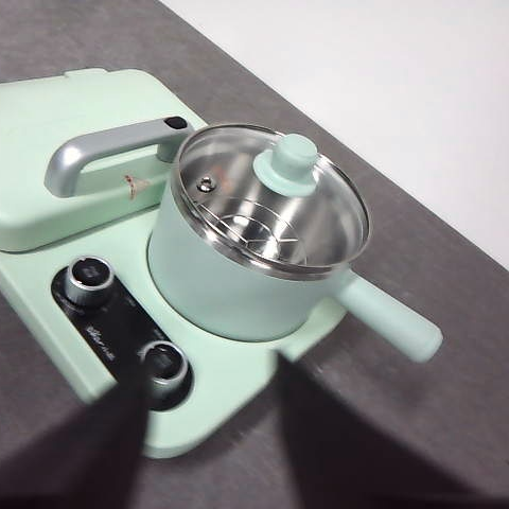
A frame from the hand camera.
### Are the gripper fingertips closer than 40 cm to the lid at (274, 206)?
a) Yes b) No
a

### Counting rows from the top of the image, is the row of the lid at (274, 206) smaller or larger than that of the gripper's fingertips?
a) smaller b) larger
a

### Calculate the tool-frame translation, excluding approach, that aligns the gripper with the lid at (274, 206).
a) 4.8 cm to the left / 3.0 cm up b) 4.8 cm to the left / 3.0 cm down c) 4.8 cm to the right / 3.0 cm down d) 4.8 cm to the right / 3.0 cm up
c

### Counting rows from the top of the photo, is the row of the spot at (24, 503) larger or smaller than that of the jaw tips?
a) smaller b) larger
b

